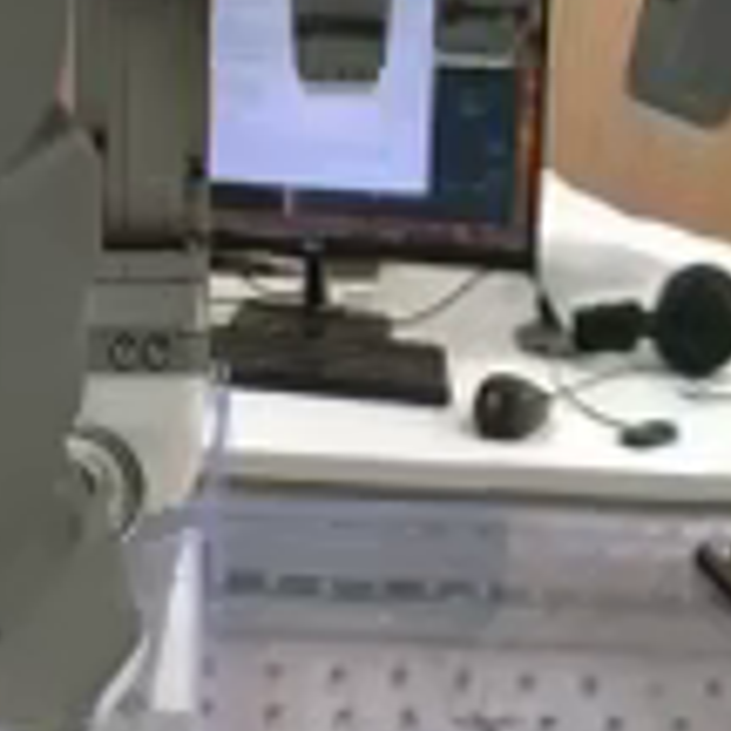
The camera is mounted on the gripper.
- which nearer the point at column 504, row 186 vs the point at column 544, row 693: the point at column 544, row 693
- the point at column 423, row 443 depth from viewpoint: 83 cm
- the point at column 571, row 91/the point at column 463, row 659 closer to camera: the point at column 463, row 659
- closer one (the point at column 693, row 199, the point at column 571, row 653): the point at column 571, row 653
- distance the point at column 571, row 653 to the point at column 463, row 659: 5 cm
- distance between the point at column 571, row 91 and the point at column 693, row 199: 43 cm
